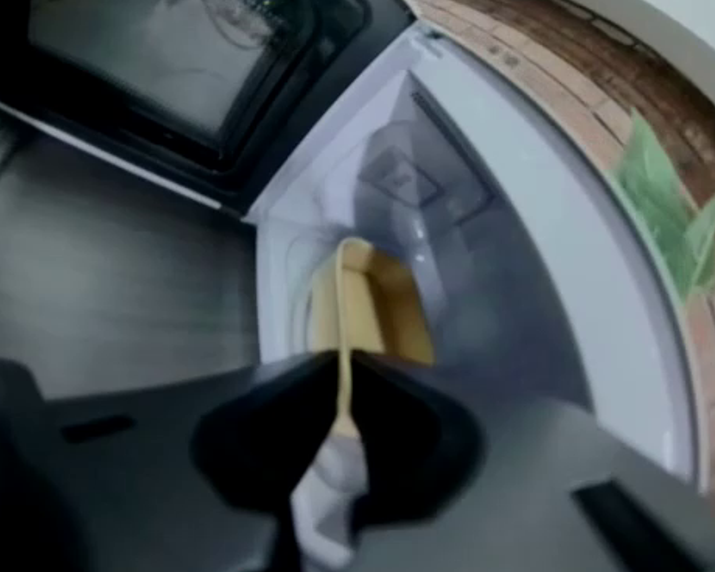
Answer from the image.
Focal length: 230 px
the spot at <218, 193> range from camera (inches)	7.8
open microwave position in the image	<507, 265>
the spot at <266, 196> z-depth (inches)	8.1
